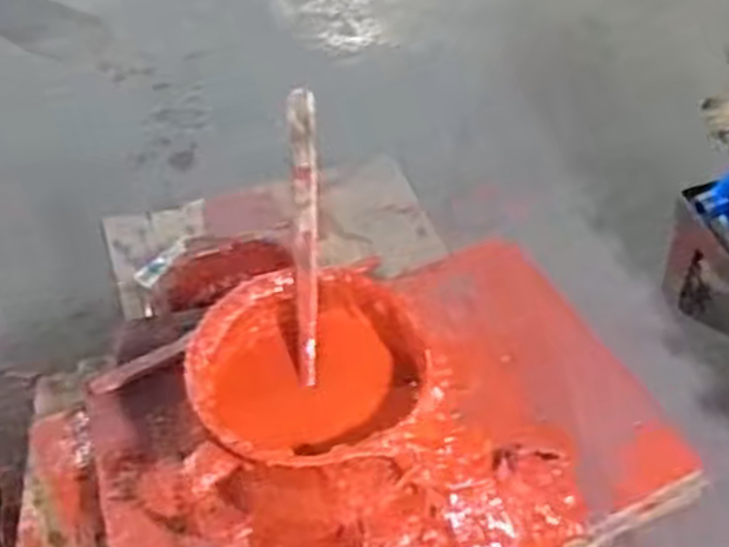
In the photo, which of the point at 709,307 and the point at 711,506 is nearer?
the point at 711,506

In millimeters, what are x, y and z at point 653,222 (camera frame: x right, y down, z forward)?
(383, -67, 1304)

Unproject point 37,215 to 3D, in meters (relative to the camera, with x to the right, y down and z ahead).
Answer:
(-0.481, -0.085, 1.446)

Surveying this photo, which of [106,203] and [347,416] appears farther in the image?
[106,203]

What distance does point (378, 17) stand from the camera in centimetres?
175.5

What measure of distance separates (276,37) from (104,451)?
1.208 metres

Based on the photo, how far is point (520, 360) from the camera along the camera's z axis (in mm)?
709

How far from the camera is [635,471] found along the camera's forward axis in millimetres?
692

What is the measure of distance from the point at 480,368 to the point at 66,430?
1.006 feet

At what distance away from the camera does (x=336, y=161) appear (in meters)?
1.505

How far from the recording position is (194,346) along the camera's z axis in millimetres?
582

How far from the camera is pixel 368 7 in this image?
176.3cm

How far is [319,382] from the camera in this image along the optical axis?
0.610 metres

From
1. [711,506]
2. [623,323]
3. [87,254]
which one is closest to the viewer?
[711,506]

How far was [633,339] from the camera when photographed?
115.5 cm

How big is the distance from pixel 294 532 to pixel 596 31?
3.836ft

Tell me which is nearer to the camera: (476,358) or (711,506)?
(476,358)

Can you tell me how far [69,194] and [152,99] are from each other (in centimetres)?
25.1

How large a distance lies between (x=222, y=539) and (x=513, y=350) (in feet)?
0.824

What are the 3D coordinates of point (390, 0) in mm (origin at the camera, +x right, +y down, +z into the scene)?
(47, -490, 1777)

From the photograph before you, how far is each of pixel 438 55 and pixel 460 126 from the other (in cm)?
18.2

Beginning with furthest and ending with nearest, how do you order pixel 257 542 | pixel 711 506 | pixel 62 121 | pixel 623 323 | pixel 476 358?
pixel 62 121
pixel 623 323
pixel 711 506
pixel 476 358
pixel 257 542

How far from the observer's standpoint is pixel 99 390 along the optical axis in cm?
67.8
